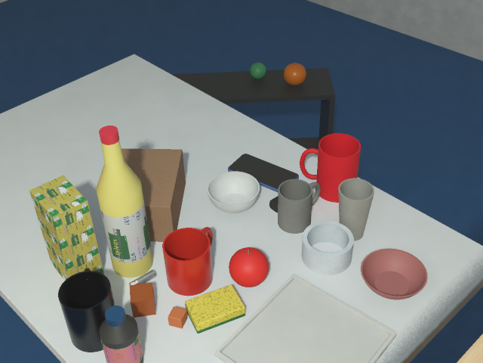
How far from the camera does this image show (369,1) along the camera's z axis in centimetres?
398.2

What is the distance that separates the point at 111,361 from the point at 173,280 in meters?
0.189

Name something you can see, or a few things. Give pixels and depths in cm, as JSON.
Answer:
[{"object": "bottle", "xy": [121, 337], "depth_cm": 99.4}]

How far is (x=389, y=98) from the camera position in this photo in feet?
11.094

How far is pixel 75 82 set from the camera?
1.749 m

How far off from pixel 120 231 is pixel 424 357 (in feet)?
4.615

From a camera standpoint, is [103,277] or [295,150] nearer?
[103,277]

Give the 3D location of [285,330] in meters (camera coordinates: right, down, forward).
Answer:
(0.074, 0.248, 1.106)

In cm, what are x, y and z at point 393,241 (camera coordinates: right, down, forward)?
(29.1, 11.5, 126.4)

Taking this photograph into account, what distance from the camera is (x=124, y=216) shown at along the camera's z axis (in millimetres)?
1115

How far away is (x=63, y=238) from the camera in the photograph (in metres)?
1.111

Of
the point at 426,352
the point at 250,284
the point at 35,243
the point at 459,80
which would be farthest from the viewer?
the point at 459,80

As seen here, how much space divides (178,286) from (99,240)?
0.220m

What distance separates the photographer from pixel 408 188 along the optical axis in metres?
2.832

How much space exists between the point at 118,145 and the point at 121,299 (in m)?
0.289

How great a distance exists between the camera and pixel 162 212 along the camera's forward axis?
4.034 ft

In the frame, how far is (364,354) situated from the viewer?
106.5cm

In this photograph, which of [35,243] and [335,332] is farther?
[35,243]
